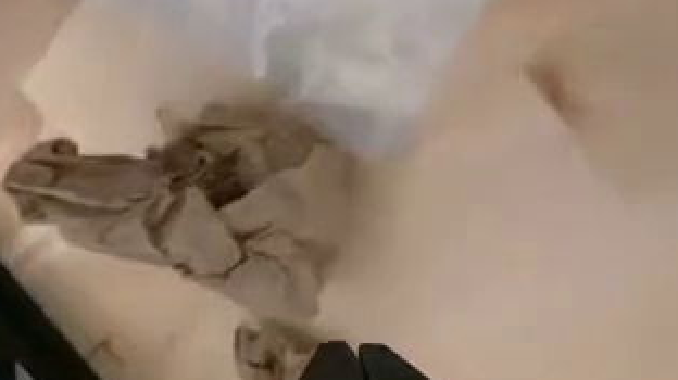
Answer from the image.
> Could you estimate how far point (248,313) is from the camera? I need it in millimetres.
Approx. 204 mm
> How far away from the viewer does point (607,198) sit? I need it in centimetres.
Approx. 15.9 cm
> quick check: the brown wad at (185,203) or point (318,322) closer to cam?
The brown wad at (185,203)
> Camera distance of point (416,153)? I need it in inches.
Approx. 6.7 in
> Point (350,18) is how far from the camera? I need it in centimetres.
Approx. 16.6 cm
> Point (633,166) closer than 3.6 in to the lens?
No
